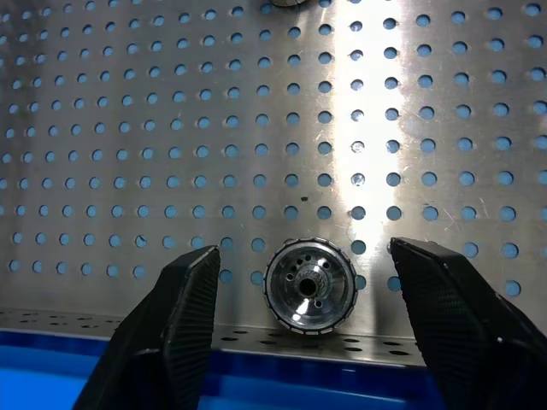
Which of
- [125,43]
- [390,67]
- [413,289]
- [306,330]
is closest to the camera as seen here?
[413,289]

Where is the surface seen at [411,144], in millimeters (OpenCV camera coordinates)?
(66, -30, 161)

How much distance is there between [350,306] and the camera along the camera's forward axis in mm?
141

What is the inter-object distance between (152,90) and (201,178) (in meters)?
0.065

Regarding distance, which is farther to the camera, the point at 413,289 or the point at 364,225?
the point at 364,225

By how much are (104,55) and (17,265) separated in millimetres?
142

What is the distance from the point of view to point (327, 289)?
14.7cm

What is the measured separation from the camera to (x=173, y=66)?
7.88 inches

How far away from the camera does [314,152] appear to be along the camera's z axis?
0.562 ft

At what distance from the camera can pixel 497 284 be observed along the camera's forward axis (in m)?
0.146

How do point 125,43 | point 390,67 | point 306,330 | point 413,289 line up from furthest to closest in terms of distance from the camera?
point 125,43
point 390,67
point 306,330
point 413,289

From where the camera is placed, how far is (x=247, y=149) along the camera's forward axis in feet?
0.595

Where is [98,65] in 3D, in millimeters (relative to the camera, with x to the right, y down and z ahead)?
(-112, -91, 213)

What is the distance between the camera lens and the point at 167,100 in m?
0.198

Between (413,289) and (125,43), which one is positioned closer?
(413,289)

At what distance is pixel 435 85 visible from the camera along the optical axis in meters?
0.162

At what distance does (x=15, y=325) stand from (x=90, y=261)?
0.045 metres

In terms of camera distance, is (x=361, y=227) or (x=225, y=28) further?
(x=225, y=28)

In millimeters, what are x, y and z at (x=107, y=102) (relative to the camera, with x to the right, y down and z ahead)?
(-103, -66, 208)

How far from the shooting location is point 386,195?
161 mm

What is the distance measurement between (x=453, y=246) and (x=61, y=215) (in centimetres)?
21.7

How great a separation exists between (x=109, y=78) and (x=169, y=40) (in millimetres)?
45

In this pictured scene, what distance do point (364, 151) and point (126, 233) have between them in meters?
0.138
